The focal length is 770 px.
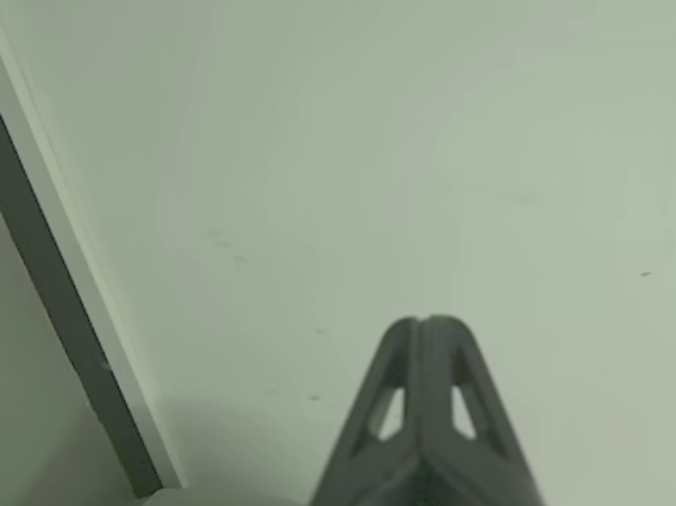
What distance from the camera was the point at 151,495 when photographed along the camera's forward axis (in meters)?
0.90

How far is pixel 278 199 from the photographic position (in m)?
0.69

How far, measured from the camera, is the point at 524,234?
2.185 ft

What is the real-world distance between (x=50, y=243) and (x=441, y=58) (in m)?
0.40

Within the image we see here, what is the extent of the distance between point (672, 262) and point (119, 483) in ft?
2.14

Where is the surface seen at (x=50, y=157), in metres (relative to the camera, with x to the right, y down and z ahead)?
(-0.245, -0.082, 0.696)

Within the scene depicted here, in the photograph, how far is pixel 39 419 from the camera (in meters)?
0.81

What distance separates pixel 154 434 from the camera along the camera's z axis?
847 mm

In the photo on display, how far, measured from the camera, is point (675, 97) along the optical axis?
58.7 cm

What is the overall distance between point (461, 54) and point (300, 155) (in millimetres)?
159

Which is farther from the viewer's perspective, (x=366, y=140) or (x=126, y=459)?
(x=126, y=459)

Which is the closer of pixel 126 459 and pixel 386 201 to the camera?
pixel 386 201

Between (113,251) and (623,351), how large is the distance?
1.614 ft

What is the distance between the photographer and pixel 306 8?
60.3cm

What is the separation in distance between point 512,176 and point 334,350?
249 mm

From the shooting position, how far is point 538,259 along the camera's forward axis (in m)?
0.68

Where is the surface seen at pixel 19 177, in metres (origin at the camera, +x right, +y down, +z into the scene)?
(-0.276, -0.065, 0.708)

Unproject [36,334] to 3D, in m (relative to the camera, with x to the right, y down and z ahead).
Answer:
(-0.306, 0.085, 0.814)

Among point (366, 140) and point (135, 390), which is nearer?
point (366, 140)

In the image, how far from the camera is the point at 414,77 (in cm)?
61.6
